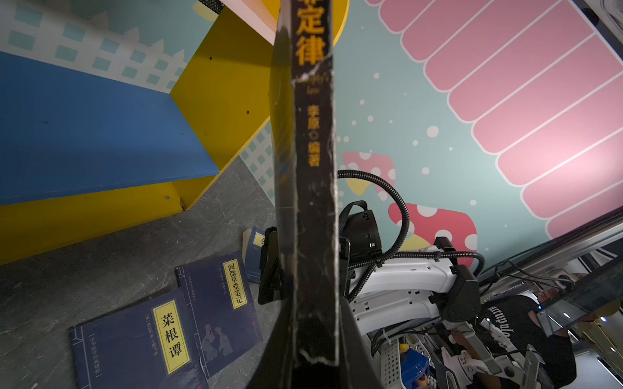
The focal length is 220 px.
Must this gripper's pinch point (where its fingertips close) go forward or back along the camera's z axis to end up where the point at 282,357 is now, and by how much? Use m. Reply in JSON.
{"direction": "back", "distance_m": 0.035}

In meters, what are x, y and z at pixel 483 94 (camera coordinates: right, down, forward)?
(0.452, -0.235, 0.583)

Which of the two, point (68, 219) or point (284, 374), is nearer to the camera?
point (284, 374)

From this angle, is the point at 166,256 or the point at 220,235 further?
the point at 220,235

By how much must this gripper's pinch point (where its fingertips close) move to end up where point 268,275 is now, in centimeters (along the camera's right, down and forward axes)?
(-4.0, 2.0, 9.5)

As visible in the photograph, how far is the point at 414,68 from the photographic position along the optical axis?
2.055 ft

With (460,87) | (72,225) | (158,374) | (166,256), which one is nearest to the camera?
(158,374)

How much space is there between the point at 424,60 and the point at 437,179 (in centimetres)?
32.2

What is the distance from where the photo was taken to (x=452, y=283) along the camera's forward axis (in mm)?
380

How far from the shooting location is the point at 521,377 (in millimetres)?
620

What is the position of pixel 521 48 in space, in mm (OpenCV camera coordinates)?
(517, -328, 544)

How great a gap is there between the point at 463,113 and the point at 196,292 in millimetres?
764

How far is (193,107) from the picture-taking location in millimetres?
456

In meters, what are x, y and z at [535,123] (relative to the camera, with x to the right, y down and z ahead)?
(0.566, -0.154, 0.559)

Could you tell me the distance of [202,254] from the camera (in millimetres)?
477

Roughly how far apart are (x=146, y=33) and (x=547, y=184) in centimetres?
108.1

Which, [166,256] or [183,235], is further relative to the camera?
[183,235]

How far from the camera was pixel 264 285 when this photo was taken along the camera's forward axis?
185mm

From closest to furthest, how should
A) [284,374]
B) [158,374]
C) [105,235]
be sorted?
[284,374], [158,374], [105,235]

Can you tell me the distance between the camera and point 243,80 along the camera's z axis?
409 millimetres

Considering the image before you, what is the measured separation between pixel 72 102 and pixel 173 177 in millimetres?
151

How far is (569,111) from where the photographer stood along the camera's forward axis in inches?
21.03

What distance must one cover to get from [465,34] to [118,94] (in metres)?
0.797

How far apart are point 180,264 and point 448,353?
1.377 m

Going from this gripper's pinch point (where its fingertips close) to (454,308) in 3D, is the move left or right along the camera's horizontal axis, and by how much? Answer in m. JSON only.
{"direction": "right", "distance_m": 0.240}

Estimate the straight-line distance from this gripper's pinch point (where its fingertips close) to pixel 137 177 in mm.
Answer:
343

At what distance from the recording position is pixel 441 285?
14.96 inches
